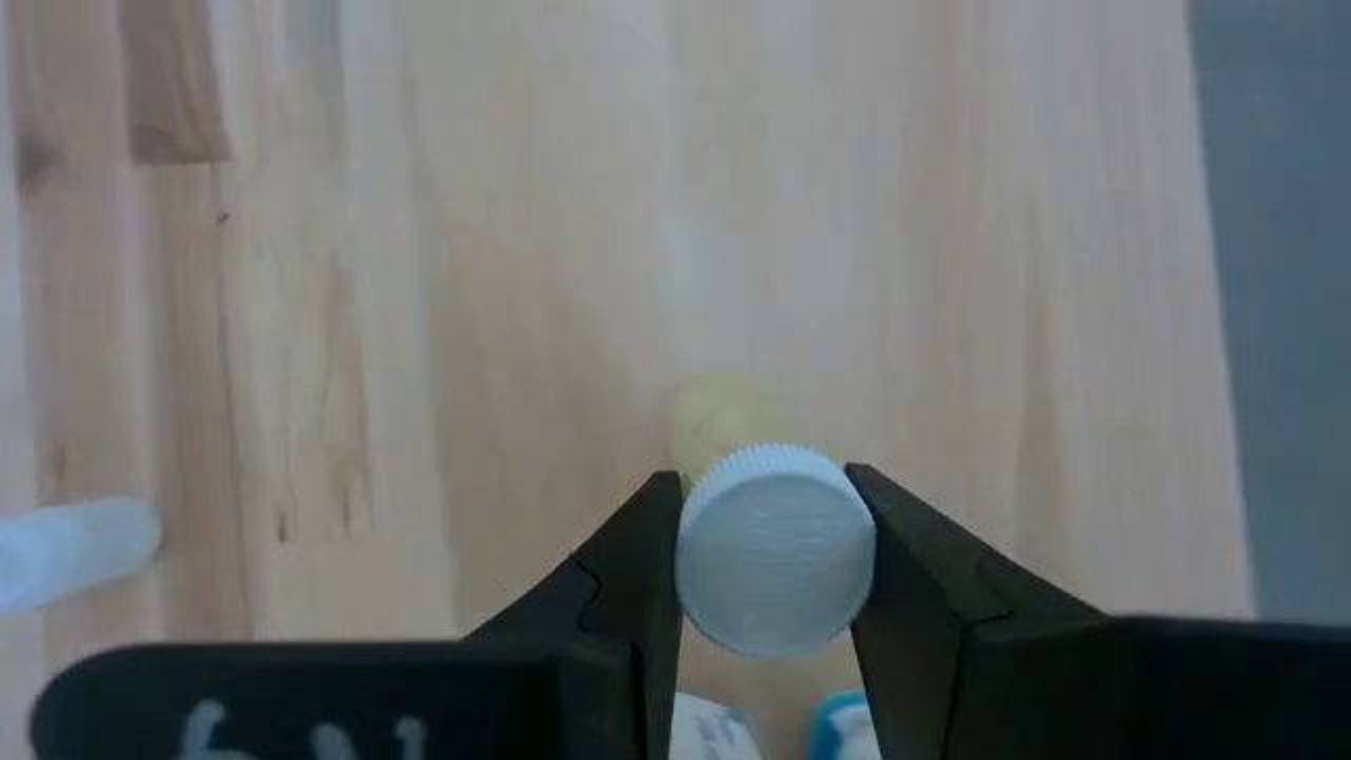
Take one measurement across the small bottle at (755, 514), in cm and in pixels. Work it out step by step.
Physical size ≈ 2.4 cm
Edges: (680, 517), (868, 511)
Apparent size = √((868 - 680)² + (517 - 511)²) = 188 px
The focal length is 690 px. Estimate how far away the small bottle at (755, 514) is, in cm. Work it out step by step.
Distance = focal length × physical size / apparent size = 690 × 2.4 / 188 = 8.8 cm
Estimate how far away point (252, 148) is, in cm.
29.2
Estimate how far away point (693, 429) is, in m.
0.158
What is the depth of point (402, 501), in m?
0.294
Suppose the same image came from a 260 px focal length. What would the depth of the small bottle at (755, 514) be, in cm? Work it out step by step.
Distance = focal length × physical size / apparent size = 260 × 2.4 / 188 = 3.3 cm
